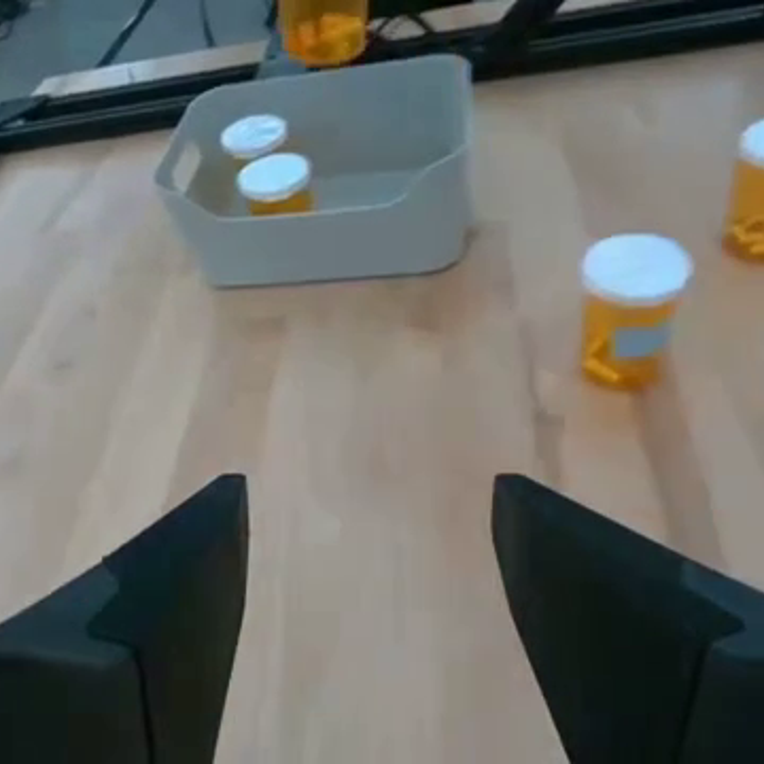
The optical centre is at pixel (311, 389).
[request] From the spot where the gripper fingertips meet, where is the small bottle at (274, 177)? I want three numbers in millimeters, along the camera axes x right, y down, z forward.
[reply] -32, -148, 309
